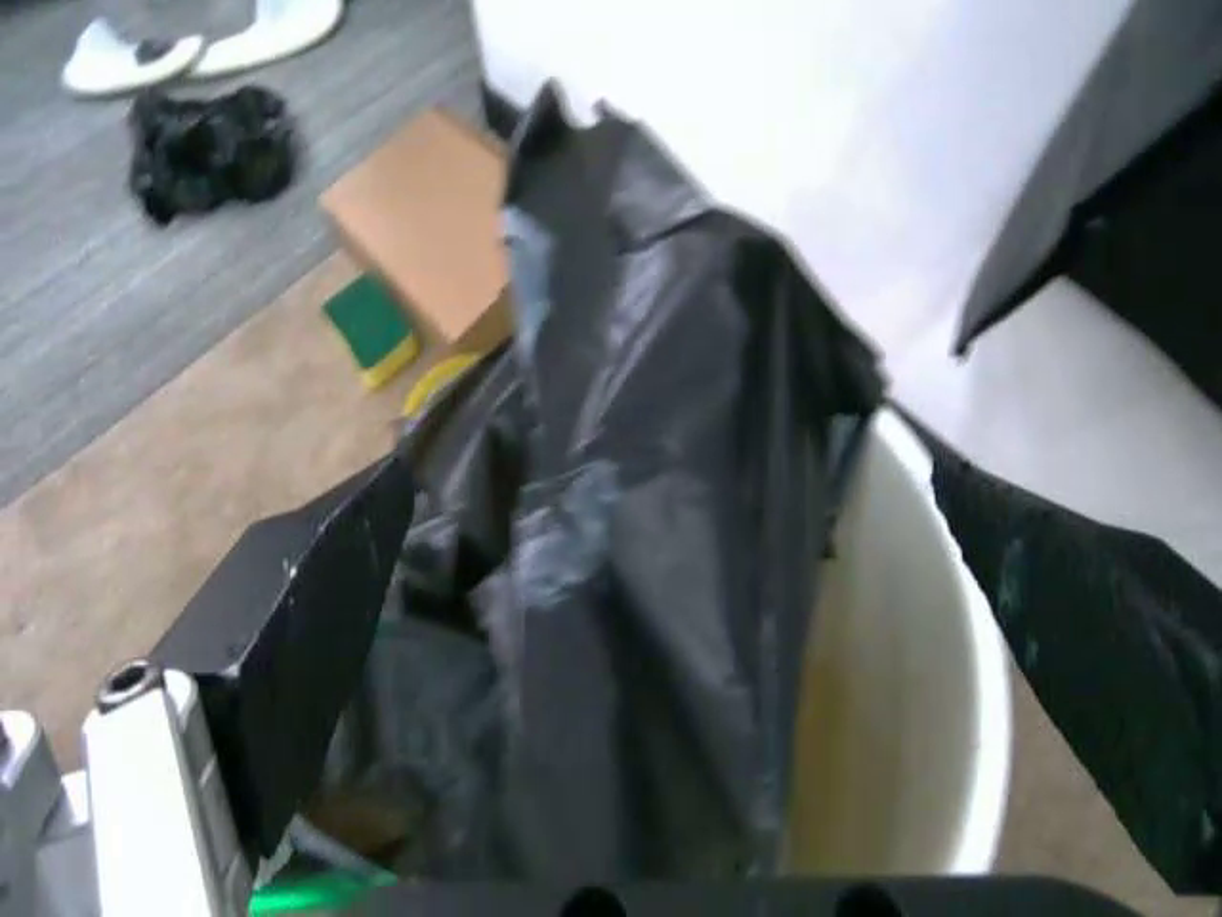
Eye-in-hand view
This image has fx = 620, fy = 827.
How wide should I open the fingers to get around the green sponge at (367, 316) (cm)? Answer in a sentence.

From the image, the width of the green sponge at (367, 316) is estimated at 6.4 cm.

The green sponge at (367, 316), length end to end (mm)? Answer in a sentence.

The actual length of the green sponge at (367, 316) is close to 115 mm.

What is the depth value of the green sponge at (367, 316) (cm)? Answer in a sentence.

Relative to the camera, the green sponge at (367, 316) sits at a depth of 71.1 cm.

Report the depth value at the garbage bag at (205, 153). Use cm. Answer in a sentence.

The garbage bag at (205, 153) has a depth from the camera of 84.1 cm.

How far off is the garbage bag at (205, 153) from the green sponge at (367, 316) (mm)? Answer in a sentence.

The direct distance between the green sponge at (367, 316) and the garbage bag at (205, 153) works out to 358 mm.

